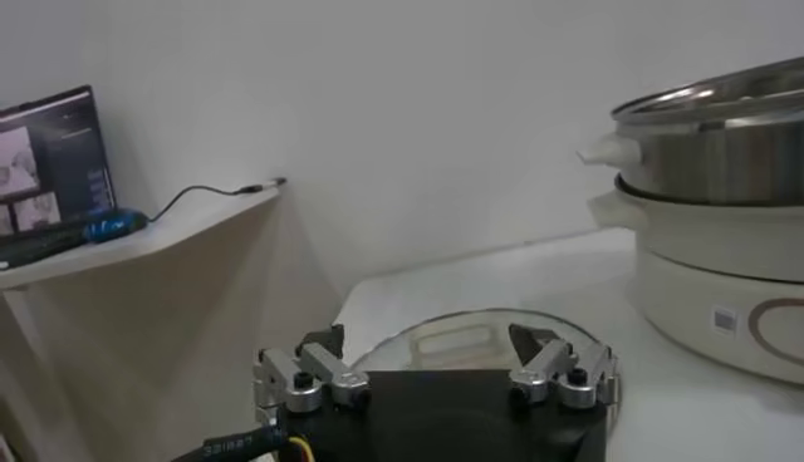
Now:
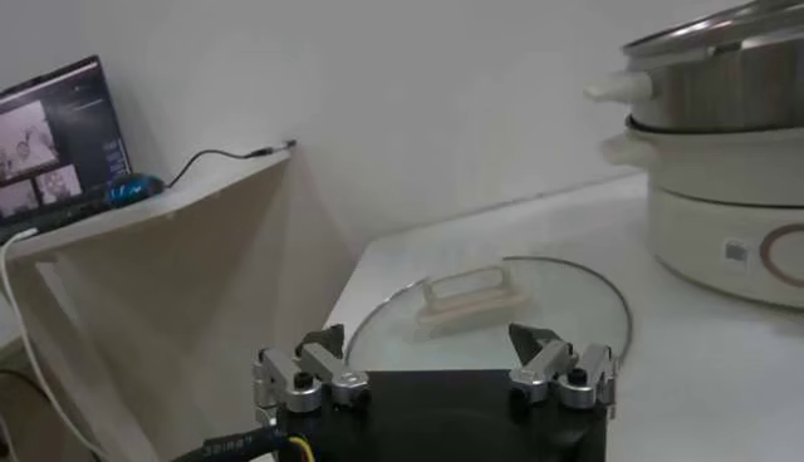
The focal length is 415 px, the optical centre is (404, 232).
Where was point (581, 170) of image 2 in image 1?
[568, 220]
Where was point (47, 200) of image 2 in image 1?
[23, 227]
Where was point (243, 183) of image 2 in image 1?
[229, 219]
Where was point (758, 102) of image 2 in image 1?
[743, 178]
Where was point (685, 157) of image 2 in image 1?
[673, 224]
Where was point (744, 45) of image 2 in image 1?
[727, 125]
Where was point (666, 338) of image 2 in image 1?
[657, 407]
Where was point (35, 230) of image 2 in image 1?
[7, 264]
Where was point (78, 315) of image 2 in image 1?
[44, 348]
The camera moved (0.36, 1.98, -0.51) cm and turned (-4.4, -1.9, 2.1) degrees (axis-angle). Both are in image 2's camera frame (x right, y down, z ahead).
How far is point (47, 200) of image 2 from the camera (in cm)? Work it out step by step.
Same point in image 1: (23, 227)
Lens distortion: small
With the camera's turn undone = (23, 227) rotated by (4.4, 1.9, -2.1) degrees = (46, 209)
Disparity in y = 209 − 200 = 9 px, too small to triangulate
Estimated depth ≈ 81.1 cm
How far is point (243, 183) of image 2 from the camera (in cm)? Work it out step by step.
Same point in image 1: (229, 219)
Lens distortion: small
With the camera's turn undone = (229, 219) rotated by (4.4, 1.9, -2.1) degrees = (243, 193)
Disparity in y = 193 − 183 = 10 px
Pixels from centre = 193 − 232 = -39 px
Depth = (focal length × move down − pixels from centre × move ahead) ÷ disparity = (415 × 1.98 − (-39) × (-0.51)) ÷ 10 = (821.7 − 19.89) ÷ 10 = 801.81 ÷ 10 = 80.2 cm
